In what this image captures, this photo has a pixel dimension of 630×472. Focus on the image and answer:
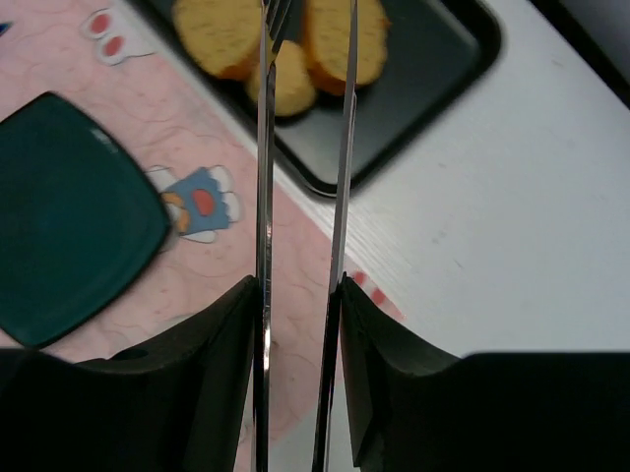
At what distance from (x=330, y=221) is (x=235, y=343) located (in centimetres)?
26.8

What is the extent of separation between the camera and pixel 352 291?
0.125 m

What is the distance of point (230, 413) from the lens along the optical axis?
0.100 metres

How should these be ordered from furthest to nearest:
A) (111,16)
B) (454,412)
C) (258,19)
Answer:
(111,16), (258,19), (454,412)

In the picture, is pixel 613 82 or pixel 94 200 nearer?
pixel 94 200

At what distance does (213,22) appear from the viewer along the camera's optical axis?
330mm

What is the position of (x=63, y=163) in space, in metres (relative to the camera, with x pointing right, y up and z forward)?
(-0.224, 0.070, 0.339)

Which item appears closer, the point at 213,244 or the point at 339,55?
the point at 339,55

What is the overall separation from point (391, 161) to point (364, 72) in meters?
0.081

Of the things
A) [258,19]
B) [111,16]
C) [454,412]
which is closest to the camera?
[454,412]

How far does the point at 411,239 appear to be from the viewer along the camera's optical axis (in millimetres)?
368

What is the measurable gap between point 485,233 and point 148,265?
1.037 feet

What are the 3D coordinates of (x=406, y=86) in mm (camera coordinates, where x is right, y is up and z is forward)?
(88, 152, 373)

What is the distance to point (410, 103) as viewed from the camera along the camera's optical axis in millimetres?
372

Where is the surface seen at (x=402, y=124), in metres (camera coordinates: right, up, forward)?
(0.084, 0.113, 0.371)

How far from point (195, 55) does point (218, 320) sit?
30.2cm

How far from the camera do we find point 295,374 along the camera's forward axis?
1.176ft

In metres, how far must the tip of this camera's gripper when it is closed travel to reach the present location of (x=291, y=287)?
0.214

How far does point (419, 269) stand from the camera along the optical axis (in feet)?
1.204

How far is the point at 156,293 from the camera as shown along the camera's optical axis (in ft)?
1.173

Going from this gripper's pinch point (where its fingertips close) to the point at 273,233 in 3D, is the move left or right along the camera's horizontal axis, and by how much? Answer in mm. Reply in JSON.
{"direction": "left", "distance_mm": 33}

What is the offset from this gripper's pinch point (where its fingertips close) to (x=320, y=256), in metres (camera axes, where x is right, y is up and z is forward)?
(0.011, 0.003, 0.214)

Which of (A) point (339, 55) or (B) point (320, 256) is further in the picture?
(B) point (320, 256)

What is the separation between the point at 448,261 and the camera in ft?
1.209

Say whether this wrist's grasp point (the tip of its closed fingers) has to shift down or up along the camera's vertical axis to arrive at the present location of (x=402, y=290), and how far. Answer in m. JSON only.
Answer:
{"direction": "down", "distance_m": 0.030}

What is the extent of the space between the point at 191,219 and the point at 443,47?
0.973 feet

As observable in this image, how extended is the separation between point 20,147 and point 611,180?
0.558 metres
